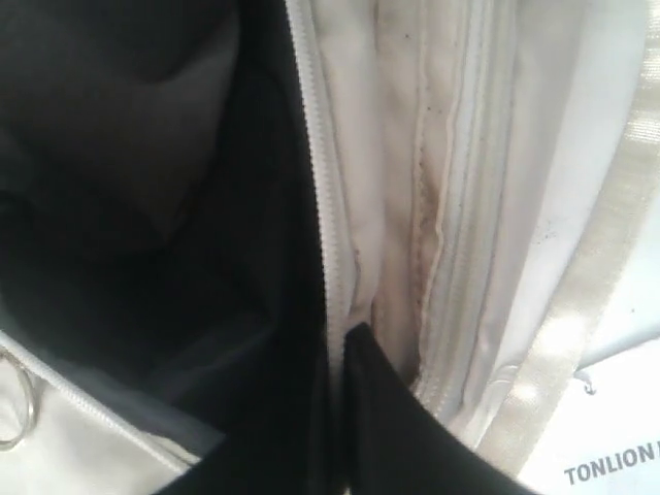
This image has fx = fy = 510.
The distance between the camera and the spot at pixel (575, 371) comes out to 0.195 metres.
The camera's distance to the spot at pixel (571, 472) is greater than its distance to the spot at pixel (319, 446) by 0.123 metres.
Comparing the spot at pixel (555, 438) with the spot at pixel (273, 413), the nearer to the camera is the spot at pixel (273, 413).
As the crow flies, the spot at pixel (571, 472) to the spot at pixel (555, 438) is 0.013 metres.
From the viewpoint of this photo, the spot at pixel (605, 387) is 0.193 metres away.
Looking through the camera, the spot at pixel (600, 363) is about 0.196 metres away.
